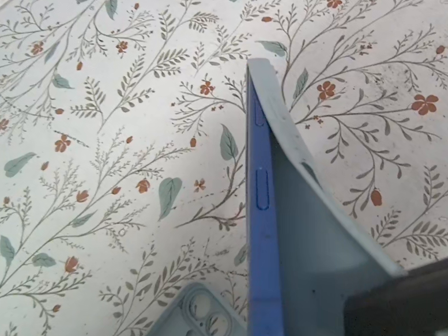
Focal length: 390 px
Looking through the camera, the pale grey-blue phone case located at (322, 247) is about 4.2 inches away.
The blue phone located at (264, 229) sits 4.0 inches from the camera.
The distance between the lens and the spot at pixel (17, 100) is 16.5 inches.
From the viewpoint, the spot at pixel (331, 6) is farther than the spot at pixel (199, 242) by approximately 1.9 inches.
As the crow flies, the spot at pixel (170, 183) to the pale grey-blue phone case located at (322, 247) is 8.9 inches.
